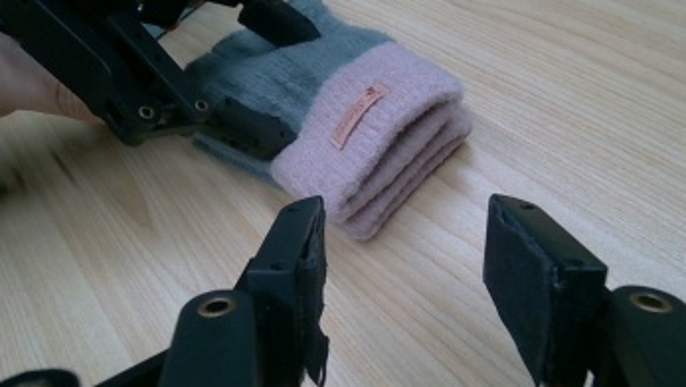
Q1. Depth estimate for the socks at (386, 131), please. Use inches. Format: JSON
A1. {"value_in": 6.7}

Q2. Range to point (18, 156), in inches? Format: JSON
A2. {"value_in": 11.0}

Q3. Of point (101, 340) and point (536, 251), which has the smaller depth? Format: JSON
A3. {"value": "point (536, 251)"}

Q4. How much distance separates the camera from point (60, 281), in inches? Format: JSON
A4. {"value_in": 8.7}

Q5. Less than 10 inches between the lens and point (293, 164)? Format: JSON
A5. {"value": true}

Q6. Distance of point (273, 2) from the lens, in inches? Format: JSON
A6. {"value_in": 9.2}

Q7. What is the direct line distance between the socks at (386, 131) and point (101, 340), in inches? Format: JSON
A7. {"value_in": 6.2}

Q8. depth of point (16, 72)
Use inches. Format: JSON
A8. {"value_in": 8.0}

